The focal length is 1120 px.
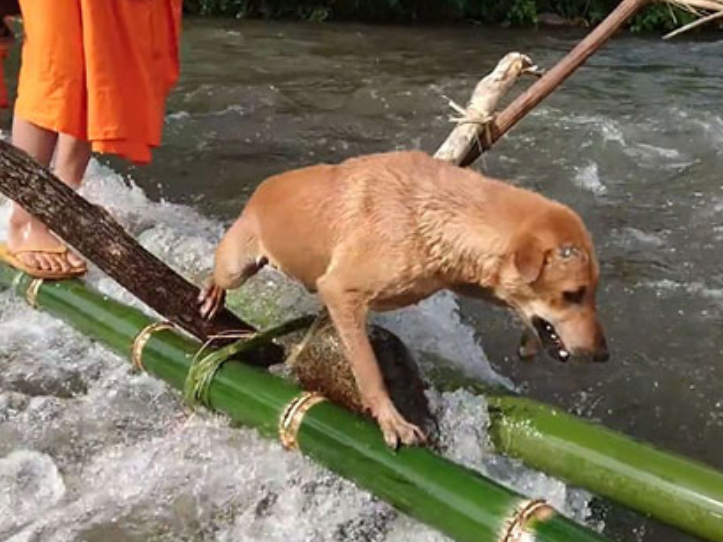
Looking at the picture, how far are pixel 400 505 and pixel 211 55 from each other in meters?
8.72

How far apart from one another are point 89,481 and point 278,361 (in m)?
0.76

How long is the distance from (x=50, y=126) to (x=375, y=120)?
4.63 meters

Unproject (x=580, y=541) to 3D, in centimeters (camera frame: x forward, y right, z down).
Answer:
(269, 53, 65)

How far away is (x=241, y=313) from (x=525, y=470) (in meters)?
1.61

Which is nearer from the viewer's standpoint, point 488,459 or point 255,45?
point 488,459

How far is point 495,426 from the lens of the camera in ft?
11.0

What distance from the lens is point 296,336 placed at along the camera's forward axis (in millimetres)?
3940

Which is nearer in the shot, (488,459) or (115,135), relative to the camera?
(488,459)

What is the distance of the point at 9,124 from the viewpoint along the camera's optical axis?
7.83 meters

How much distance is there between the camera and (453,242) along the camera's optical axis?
3136 mm

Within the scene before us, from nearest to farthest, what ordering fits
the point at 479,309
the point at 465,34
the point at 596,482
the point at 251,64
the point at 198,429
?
the point at 596,482
the point at 198,429
the point at 479,309
the point at 251,64
the point at 465,34

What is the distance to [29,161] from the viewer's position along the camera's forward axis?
12.0ft

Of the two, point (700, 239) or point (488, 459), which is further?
point (700, 239)

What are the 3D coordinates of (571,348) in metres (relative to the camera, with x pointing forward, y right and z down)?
(3.04, 0.57, 0.21)

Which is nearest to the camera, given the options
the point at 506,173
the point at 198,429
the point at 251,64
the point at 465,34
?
the point at 198,429

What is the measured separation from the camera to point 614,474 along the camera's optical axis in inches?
118

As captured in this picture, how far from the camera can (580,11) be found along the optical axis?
15913 millimetres

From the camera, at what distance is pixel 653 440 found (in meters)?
4.01

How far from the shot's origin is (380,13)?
14955 mm

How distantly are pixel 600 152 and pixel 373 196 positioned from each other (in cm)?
477

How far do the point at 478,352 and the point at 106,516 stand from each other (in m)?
1.80

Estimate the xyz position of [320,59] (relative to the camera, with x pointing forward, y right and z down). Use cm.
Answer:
(1149, -41, -217)
